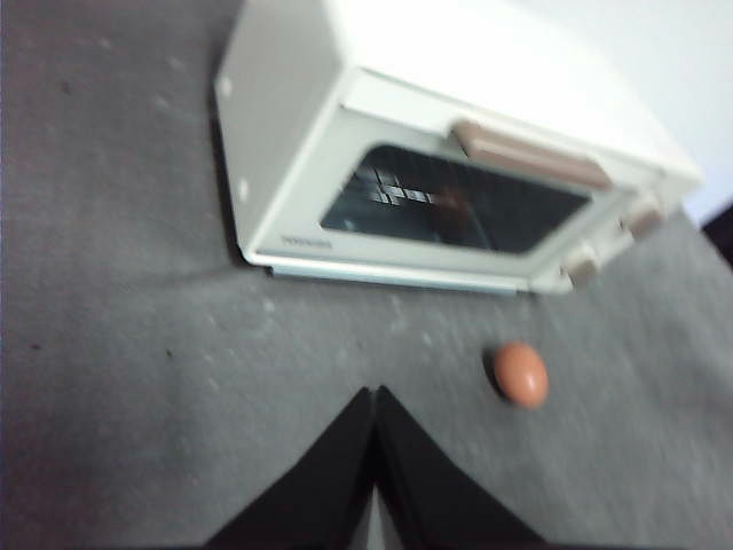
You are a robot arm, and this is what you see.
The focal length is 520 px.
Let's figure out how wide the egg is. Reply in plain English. Approximately 1.9 inches.
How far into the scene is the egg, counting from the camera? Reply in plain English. Looks like 18.0 inches.
